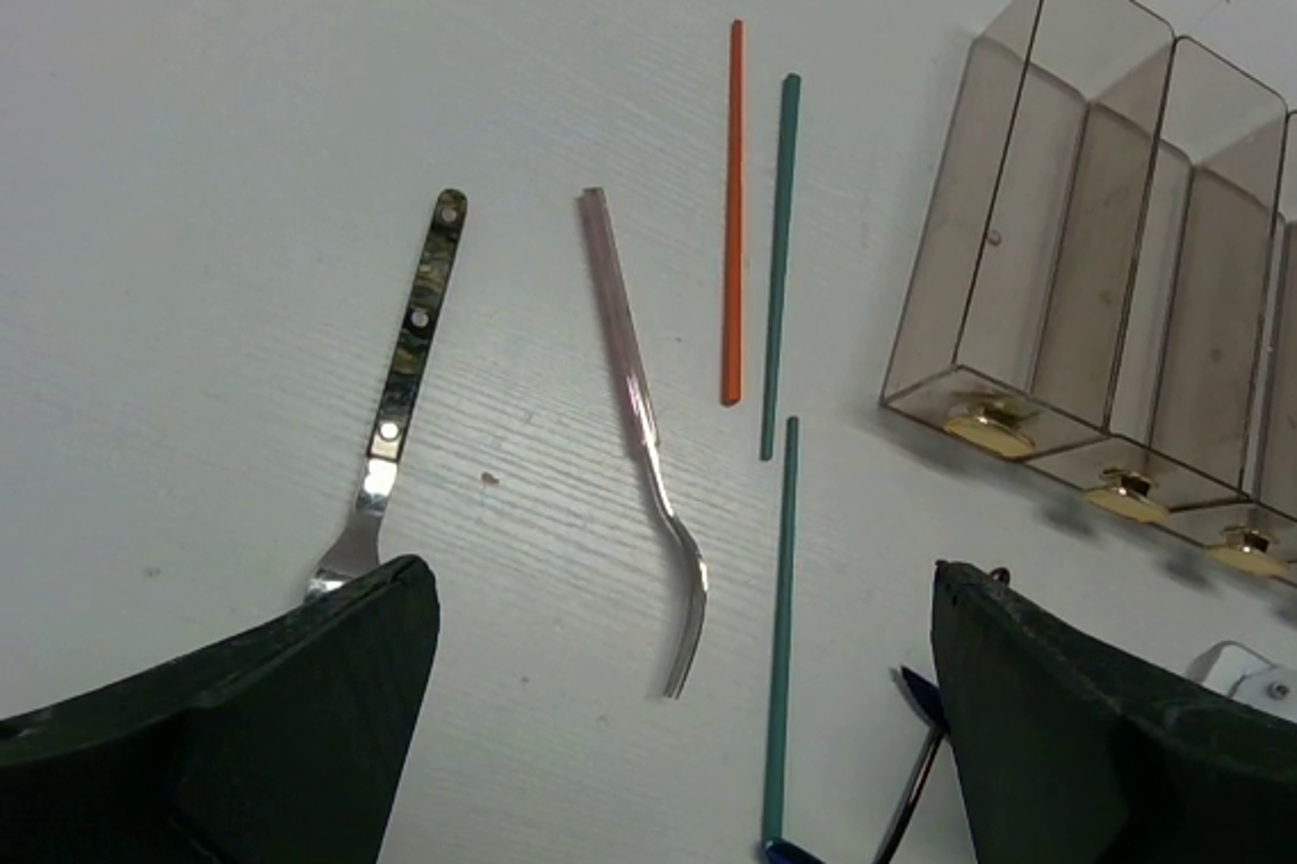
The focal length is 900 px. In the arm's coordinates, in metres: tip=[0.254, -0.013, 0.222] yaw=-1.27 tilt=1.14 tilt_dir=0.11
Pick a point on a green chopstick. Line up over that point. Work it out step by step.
Green chopstick: at (792, 83)
Going straight down, the gripper lands at: (494, 633)
Offset right in the image ≈ 0.123 m
Offset up in the image ≈ 0.261 m
Image right, in the arm's axes = (cos(yaw), sin(yaw)) = (cos(-1.27), sin(-1.27)) = (0.296, -0.955)
Image up, in the arm's axes = (-sin(yaw), cos(yaw)) = (0.955, 0.296)
Move = offset right * image right + offset up * image up = 0.123 * (0.296, -0.955) + 0.261 * (0.955, 0.296) = (0.286, -0.040) m
Goal = tip + move = (0.254, -0.013) + (0.286, -0.040) = (0.540, -0.053) m
Distance to move = sqrt(0.286^2 + (-0.040)^2) = 0.289 m
Lined up to begin with (within 0.02 m)? 0.289 >= 0.02, so no
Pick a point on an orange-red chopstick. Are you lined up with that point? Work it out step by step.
Orange-red chopstick: at (732, 363)
Going straight down, the gripper lands at: (494, 633)
Offset right in the image ≈ 0.095 m
Offset up in the image ≈ 0.118 m
Image right, in the arm's axes = (cos(yaw), sin(yaw)) = (cos(-1.27), sin(-1.27)) = (0.296, -0.955)
Image up, in the arm's axes = (-sin(yaw), cos(yaw)) = (0.955, 0.296)
Move = offset right * image right + offset up * image up = 0.095 * (0.296, -0.955) + 0.118 * (0.955, 0.296) = (0.141, -0.056) m
Goal = tip + move = (0.254, -0.013) + (0.141, -0.056) = (0.395, -0.069) m
Distance to move = sqrt(0.141^2 + (-0.056)^2) = 0.152 m
Lined up (within 0.02 m)? 0.152 >= 0.02, so no
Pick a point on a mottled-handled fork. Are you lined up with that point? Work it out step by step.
Mottled-handled fork: at (356, 545)
Going straight down, the gripper lands at: (494, 633)
Offset right in the image ≈ -0.052 m
Offset up in the image ≈ 0.031 m
Image right, in the arm's axes = (cos(yaw), sin(yaw)) = (cos(-1.27), sin(-1.27)) = (0.296, -0.955)
Image up, in the arm's axes = (-sin(yaw), cos(yaw)) = (0.955, 0.296)
Move = offset right * image right + offset up * image up = -0.052 * (0.296, -0.955) + 0.031 * (0.955, 0.296) = (0.014, 0.059) m
Goal = tip + move = (0.254, -0.013) + (0.014, 0.059) = (0.268, 0.046) m
Distance to move = sqrt(0.014^2 + 0.059^2) = 0.061 m
Lined up (within 0.02 m)? 0.061 >= 0.02, so no
